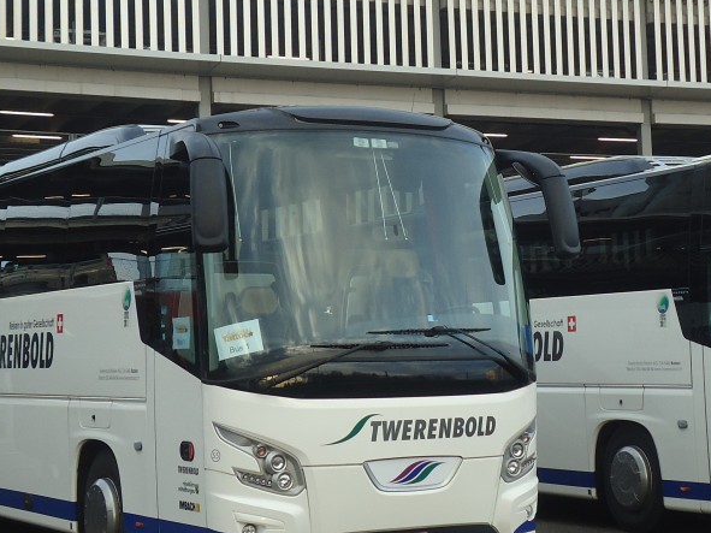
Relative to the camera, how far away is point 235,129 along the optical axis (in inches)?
394

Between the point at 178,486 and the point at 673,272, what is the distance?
5.36 metres

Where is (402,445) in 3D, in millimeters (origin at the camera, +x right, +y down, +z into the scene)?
(308, 1167, 9763)

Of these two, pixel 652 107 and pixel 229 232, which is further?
pixel 652 107

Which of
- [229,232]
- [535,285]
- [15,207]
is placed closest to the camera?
[229,232]

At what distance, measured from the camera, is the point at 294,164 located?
9.96 metres

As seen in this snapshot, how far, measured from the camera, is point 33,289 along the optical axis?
12678 millimetres

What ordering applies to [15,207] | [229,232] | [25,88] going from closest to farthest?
[229,232] → [15,207] → [25,88]

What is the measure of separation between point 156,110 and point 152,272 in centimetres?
3128

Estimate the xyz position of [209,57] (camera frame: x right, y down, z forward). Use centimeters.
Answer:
(-367, -531, 3805)

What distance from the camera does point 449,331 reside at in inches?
394

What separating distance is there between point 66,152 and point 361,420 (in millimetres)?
4656

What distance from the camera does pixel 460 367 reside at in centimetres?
1000

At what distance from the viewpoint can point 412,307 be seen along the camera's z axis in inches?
390

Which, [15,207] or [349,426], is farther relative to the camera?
[15,207]

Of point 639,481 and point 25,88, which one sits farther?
point 25,88

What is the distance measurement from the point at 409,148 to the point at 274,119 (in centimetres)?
97

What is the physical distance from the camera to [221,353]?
9.64m

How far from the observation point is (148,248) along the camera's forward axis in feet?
34.5

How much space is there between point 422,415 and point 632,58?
116 ft

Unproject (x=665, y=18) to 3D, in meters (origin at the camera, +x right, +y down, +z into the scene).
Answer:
(9.24, -7.39, 43.84)

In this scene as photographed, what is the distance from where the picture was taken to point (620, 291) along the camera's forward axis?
14133 mm

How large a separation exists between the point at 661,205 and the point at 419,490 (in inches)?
192
